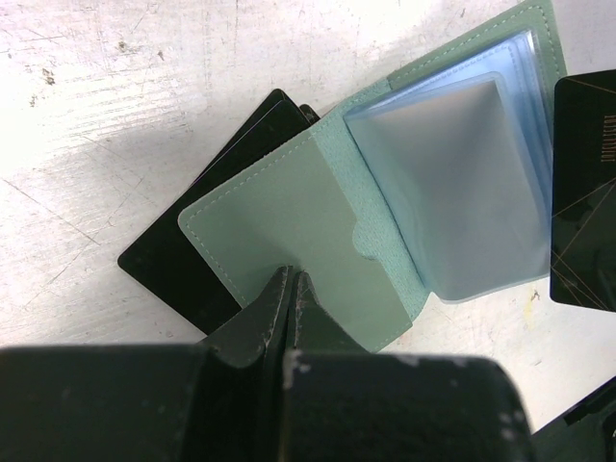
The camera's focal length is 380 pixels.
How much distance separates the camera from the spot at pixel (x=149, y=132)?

The spot at pixel (x=149, y=132) sits about 12.7 cm away.

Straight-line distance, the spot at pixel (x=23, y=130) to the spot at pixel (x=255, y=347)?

Estimated: 10.0 cm.

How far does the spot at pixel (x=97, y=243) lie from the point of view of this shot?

The spot at pixel (x=97, y=243) sits about 12.7 cm away.

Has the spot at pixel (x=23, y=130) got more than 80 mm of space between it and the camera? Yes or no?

yes

